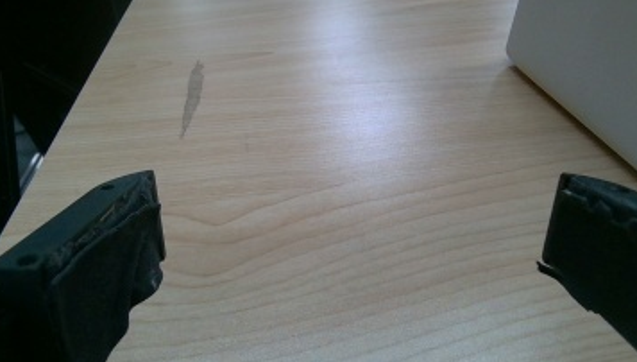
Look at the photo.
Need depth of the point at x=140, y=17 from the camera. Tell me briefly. The point at x=140, y=17 sits about 0.339 m away.
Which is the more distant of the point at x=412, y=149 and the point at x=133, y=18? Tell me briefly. The more distant is the point at x=133, y=18.
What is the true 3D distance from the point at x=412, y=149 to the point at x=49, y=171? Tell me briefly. ~0.181 m
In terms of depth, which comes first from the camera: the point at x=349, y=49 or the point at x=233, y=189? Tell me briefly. the point at x=233, y=189
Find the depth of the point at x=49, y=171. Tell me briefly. Close to 0.187 m.
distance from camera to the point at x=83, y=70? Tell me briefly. 1.058 m.
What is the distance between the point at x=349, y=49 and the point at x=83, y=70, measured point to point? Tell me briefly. Somewhere around 1.050 m.
